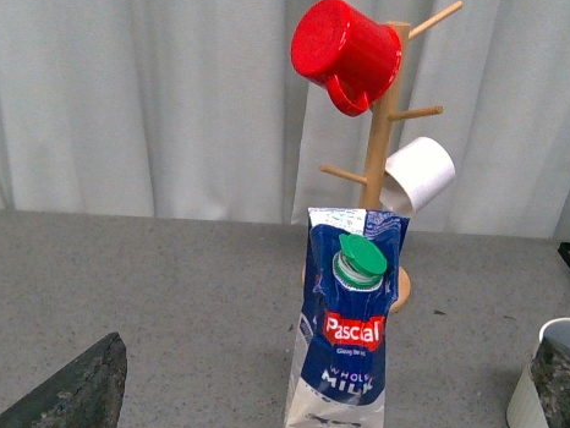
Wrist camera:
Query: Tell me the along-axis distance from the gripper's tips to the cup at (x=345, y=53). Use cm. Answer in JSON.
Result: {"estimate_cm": 33.7}
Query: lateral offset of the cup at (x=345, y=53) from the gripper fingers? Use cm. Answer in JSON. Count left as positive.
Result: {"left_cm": -4.1}
